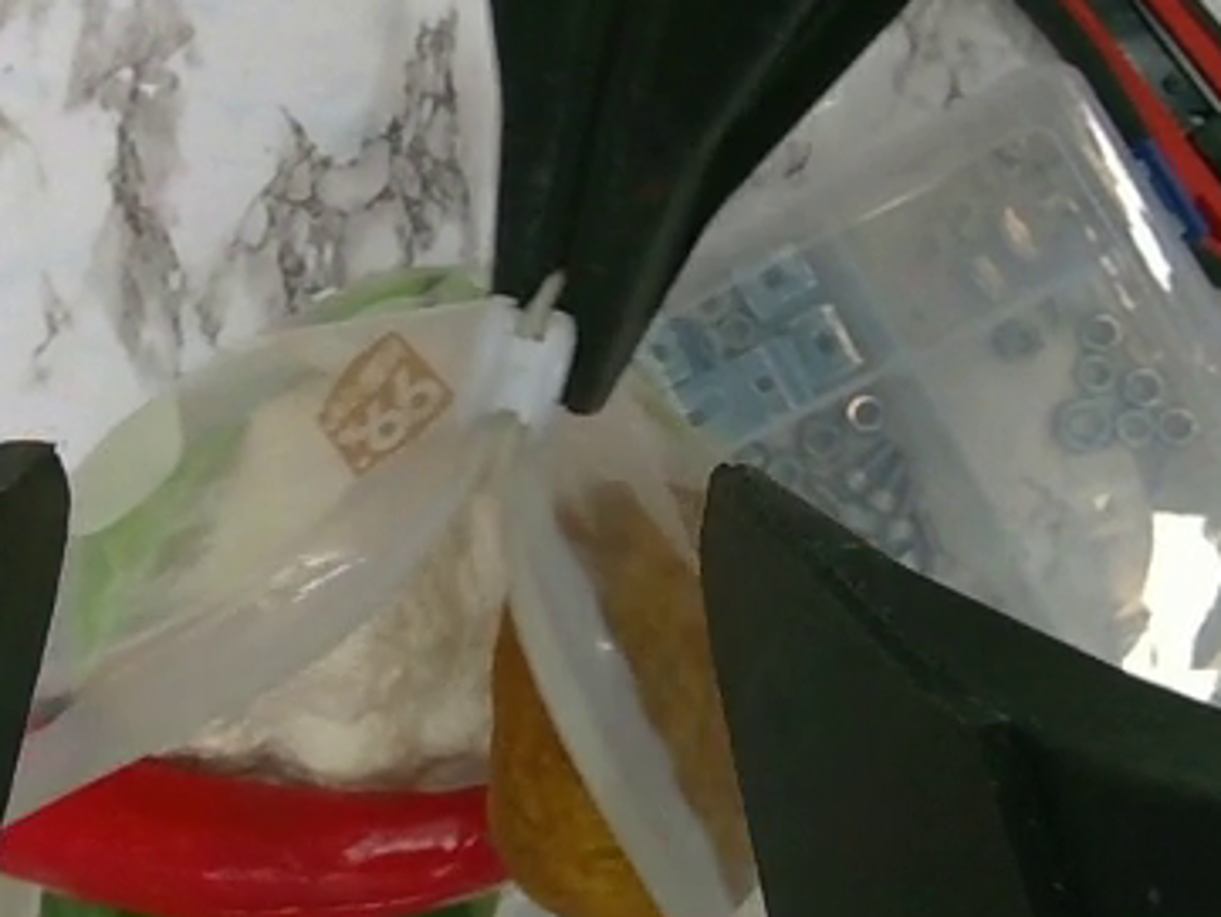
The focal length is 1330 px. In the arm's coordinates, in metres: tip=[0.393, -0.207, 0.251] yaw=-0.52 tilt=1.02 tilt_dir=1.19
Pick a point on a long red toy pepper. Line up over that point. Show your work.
Long red toy pepper: pixel (184, 844)
Spot straight below the gripper: (599, 506)
Offset right in the image ≈ -0.053 m
Offset up in the image ≈ -0.057 m
Image right, in the arm's axes = (cos(yaw), sin(yaw)) = (cos(-0.52), sin(-0.52)) = (0.868, -0.497)
Image up, in the arm's axes = (-sin(yaw), cos(yaw)) = (0.497, 0.868)
Move = offset right * image right + offset up * image up = -0.053 * (0.868, -0.497) + (-0.057) * (0.497, 0.868) = (-0.074, -0.023) m
New position = tip + move = (0.393, -0.207) + (-0.074, -0.023) = (0.319, -0.230) m
Distance to move = sqrt((-0.074)^2 + (-0.023)^2) = 0.077 m
Lined up before moving (within 0.02 m)? 0.077 >= 0.02, so no
